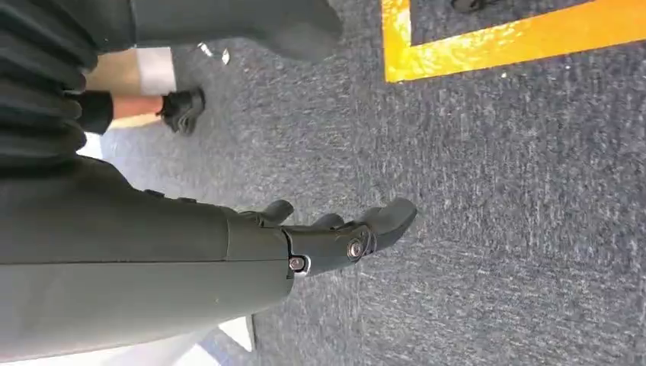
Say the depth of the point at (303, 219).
943 mm.
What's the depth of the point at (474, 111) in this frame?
557 mm.
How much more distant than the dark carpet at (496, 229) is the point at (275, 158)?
412 mm.
